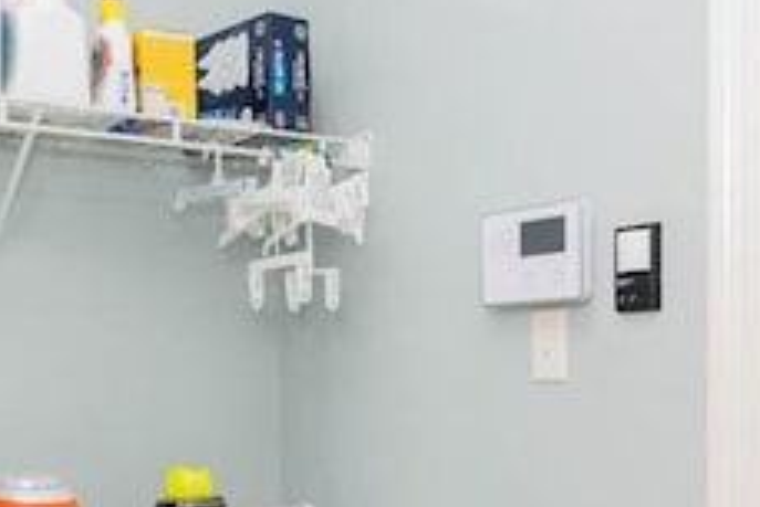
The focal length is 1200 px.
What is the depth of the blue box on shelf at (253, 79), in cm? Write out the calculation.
Endpoints: (272, 11), (272, 128)
Physical span: about 22.3 cm
Span in the image = 128 - 11 = 117 px
Depth = focal length * physical span / span in the image = 1200 * 22.3 / 117 = 228.7 cm
